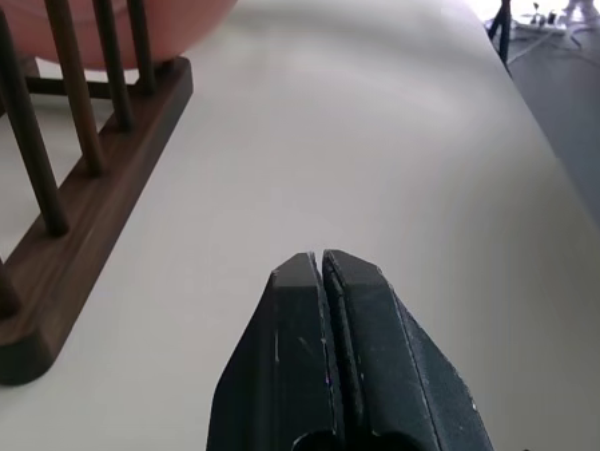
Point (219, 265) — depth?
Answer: It's about 20.8 cm away.
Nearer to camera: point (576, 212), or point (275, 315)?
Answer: Point (275, 315) is the nearer one.
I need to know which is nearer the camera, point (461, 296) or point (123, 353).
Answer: point (123, 353)
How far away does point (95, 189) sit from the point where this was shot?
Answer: Depth: 21.6 cm.
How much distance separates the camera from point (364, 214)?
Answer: 23.7 cm or so.
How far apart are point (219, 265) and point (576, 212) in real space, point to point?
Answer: It's about 16.4 cm.
